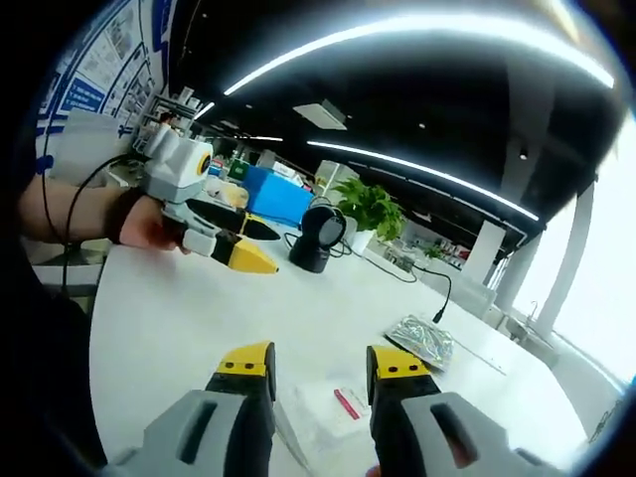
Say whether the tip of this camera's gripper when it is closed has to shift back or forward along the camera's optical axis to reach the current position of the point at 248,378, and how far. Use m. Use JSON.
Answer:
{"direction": "back", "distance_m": 0.060}

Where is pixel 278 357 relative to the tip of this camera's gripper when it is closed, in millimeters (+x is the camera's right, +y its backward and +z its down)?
(-57, -37, 45)

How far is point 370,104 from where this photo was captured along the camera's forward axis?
2.85 meters

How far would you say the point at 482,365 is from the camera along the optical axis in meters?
0.30

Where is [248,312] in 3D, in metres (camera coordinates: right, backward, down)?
(-0.087, -0.206, 0.073)

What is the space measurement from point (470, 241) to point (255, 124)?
6.93 m

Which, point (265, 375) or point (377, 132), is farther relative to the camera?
point (377, 132)

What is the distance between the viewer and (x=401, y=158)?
396.0 centimetres

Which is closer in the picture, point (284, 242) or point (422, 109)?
point (284, 242)

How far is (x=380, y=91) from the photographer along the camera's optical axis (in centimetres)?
240.6

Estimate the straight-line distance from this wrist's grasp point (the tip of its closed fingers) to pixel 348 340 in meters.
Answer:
0.13

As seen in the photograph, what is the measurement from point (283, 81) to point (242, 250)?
4.22 metres

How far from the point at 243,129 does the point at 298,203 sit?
20.717 feet

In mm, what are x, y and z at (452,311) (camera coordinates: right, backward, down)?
(465, -675, 254)

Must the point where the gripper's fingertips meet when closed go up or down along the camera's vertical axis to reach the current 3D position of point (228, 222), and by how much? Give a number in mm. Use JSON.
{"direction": "up", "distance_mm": 84}

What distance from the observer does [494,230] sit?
4.04m

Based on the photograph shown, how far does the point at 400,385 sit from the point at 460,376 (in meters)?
0.30

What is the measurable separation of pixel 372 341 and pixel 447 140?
3.50 m

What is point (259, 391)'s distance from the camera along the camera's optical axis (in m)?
0.06

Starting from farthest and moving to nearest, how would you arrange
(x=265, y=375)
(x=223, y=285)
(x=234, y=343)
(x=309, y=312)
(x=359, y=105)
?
1. (x=359, y=105)
2. (x=309, y=312)
3. (x=223, y=285)
4. (x=234, y=343)
5. (x=265, y=375)

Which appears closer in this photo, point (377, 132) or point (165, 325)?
point (165, 325)

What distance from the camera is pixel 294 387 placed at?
0.14 metres

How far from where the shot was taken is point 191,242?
0.531 feet

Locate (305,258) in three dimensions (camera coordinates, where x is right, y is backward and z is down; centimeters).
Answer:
(-4.7, -40.6, 2.7)

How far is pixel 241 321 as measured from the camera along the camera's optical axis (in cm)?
18.7

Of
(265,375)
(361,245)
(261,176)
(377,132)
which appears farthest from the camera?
(377,132)

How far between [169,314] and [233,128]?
23.090 feet
